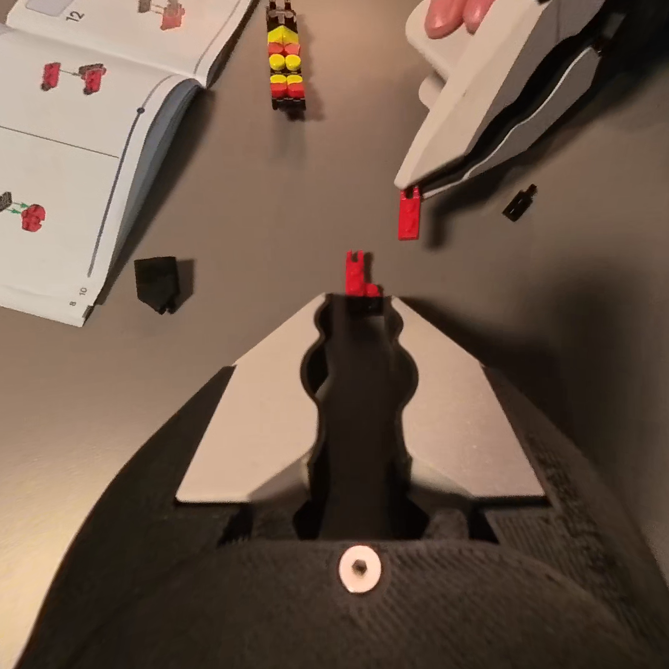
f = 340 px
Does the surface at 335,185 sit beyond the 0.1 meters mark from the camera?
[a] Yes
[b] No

[a]

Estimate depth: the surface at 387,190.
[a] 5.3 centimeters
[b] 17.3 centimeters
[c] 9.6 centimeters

[b]

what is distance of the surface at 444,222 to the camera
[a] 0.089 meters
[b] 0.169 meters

[b]

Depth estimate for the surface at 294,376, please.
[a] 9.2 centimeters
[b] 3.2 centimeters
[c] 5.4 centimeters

[a]

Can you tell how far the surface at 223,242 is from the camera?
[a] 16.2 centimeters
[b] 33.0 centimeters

[a]

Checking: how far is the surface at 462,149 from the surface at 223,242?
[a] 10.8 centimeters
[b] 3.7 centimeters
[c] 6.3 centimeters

[a]

